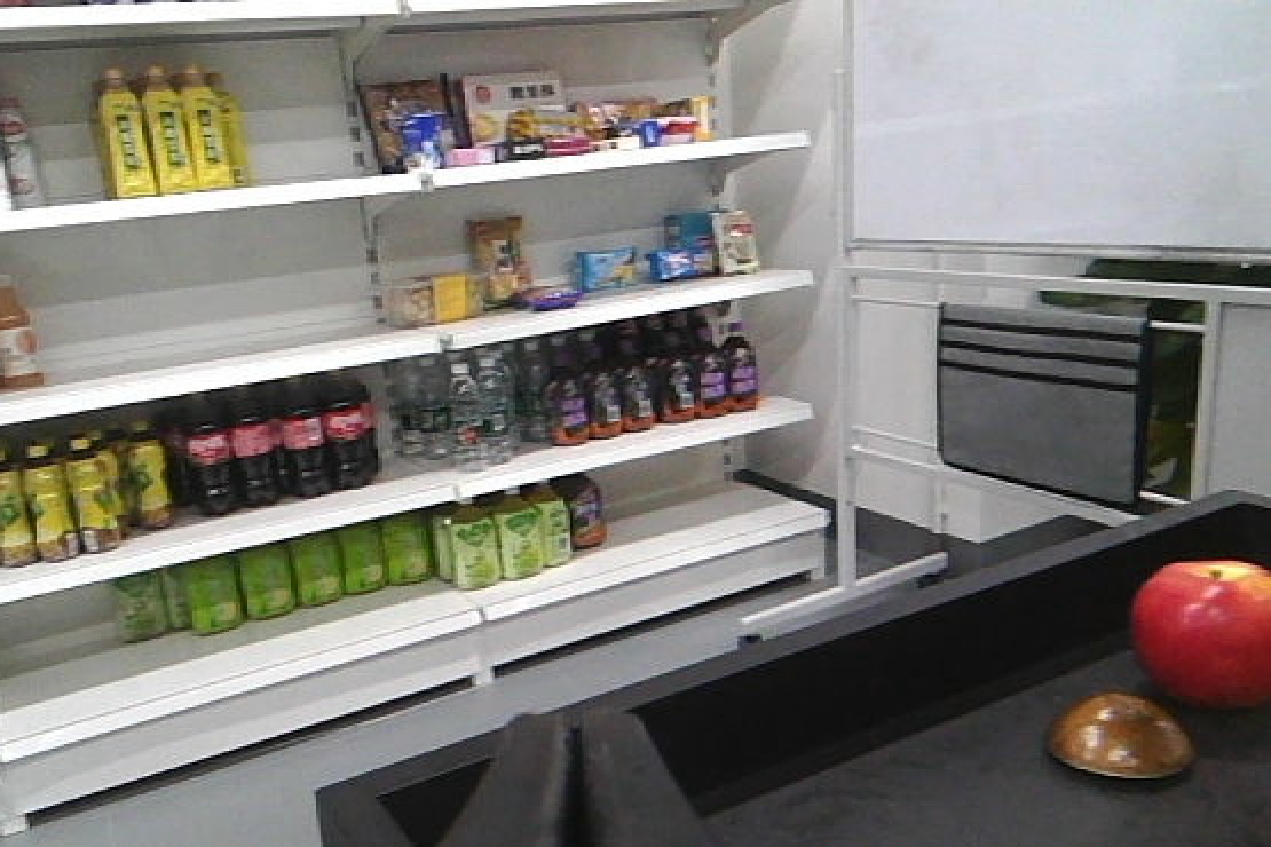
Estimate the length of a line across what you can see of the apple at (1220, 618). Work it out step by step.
Actual span ≈ 8.9 cm
Endpoints: (1220, 559), (1220, 708)
Span in pixels = 708 - 559 = 149 px
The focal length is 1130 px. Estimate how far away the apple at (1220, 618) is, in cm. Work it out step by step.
Distance from the camera = focal length · actual span / span in pixels = 1130 · 8.9 / 149 = 67.5 cm
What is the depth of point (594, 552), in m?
2.519
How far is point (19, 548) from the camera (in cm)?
198.3
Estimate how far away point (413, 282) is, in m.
2.318
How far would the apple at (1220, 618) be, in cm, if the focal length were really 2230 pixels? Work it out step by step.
Distance from the camera = focal length · actual span / span in pixels = 2230 · 8.9 / 149 = 133.2 cm
